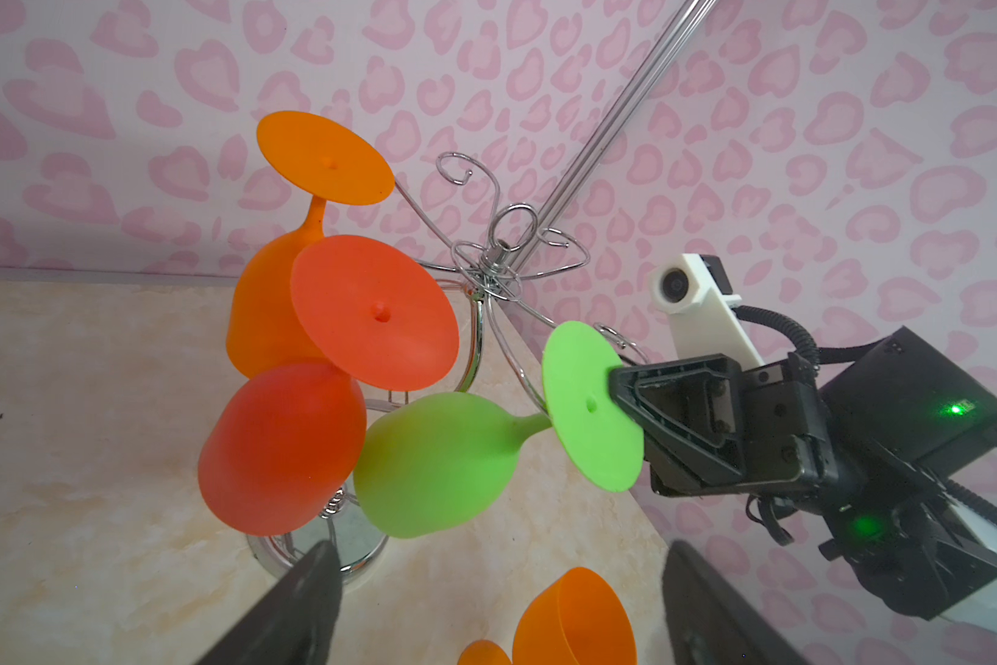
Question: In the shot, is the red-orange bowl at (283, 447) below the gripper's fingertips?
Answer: No.

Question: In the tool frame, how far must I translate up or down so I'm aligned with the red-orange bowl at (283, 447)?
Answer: You'd move 4.9 cm down.

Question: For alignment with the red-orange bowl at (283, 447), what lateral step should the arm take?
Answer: I'd say 10.3 cm left.

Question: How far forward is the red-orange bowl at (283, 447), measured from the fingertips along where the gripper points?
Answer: 9.5 cm along the approach axis.

